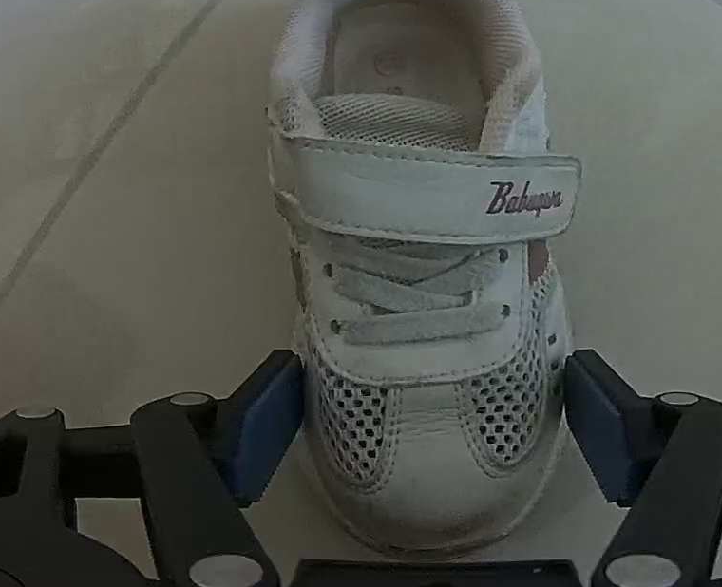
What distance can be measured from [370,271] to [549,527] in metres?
0.10

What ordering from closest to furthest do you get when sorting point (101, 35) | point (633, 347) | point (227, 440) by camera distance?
point (227, 440) → point (633, 347) → point (101, 35)

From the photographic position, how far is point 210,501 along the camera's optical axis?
0.231ft

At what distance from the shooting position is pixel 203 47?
0.22 m

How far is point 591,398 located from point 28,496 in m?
0.09

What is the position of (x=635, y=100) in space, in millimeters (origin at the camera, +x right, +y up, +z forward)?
(85, 59, 204)

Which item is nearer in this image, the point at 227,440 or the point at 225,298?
the point at 227,440

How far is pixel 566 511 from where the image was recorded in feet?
0.57

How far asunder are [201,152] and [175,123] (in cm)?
1.4

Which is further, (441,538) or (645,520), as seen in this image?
(441,538)

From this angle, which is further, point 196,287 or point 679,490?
point 196,287

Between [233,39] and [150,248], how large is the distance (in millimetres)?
72

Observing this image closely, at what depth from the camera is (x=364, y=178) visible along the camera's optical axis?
0.11m

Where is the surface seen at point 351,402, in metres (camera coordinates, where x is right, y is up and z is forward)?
(-0.002, -0.019, 0.125)

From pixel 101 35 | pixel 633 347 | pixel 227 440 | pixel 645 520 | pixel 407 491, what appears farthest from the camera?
pixel 101 35

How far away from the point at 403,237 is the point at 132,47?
5.96 inches

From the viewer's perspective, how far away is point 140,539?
16.6 cm

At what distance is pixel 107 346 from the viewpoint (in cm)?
19.5

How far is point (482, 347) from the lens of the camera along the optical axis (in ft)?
0.41

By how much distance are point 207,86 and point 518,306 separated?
0.13 metres

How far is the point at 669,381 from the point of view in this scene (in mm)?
183

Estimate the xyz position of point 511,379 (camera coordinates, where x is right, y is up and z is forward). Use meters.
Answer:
(0.026, -0.016, 0.125)

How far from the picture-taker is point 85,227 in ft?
0.67
